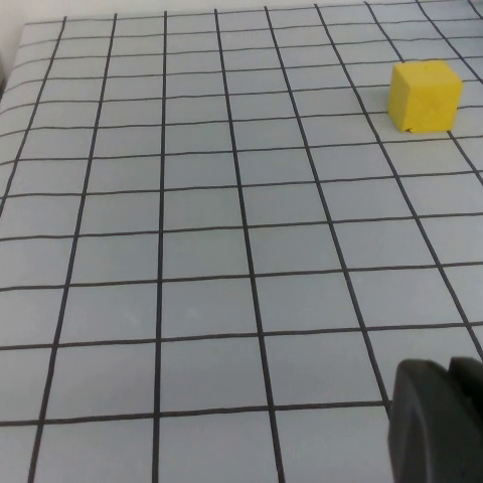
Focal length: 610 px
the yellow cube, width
5.1 cm.
